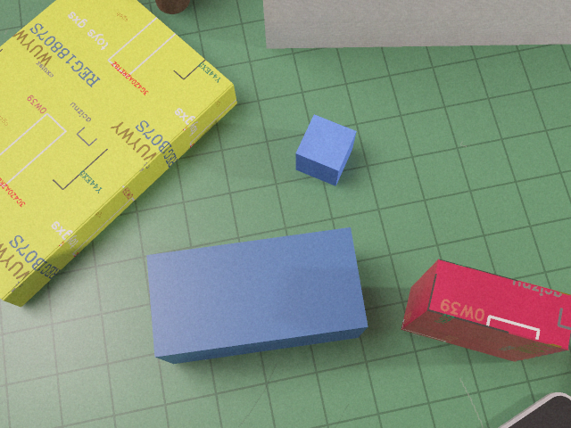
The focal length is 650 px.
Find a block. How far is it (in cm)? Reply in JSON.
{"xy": [325, 150], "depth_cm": 41.5}
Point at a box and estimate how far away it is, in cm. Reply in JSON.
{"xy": [488, 312], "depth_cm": 33.0}
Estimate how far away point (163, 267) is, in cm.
36.6
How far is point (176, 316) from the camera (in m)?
0.358
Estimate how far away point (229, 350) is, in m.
0.376
